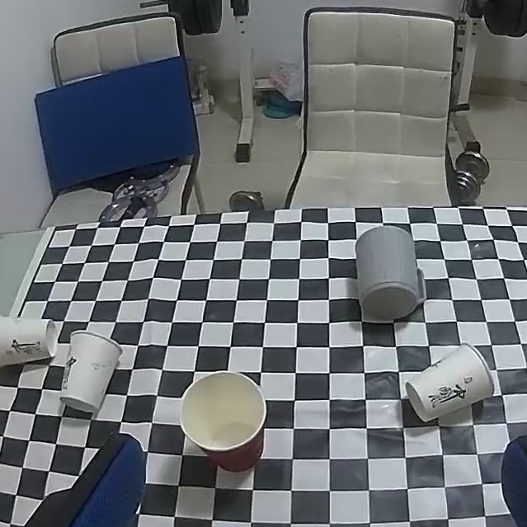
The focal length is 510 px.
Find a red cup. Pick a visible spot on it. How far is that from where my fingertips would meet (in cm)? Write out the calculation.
Where the fingertips would meet: pixel (325, 442), depth: about 12.9 cm
Red cup: pixel (223, 411), depth: about 52.8 cm
Ahead = object depth - fingertip depth = 52.8 - 12.9 = 39.9 cm
Right of the fingertips: about -10.6 cm
Down from the fingertips: about 7.9 cm
Total distance = sqrt(ahead^2 + right^2 + down^2) = sqrt(39.9^2 + (-10.6)^2 + 7.9^2) = 42.0 cm
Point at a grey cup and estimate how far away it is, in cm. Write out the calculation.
Position in the image: (392, 288)
Opposite edges: (387, 226), (393, 320)
Apparent span = sqrt((393 - 387)^2 + (320 - 226)^2) = 94 px
Physical span: about 13.1 cm
Depth = focal length * physical span / apparent span = 510 * 13.1 / 94 = 71.1 cm
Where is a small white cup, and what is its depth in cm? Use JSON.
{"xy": [94, 355], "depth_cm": 60.9}
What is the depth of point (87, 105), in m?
1.28
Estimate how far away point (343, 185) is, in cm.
138.1
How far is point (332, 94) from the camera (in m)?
1.35
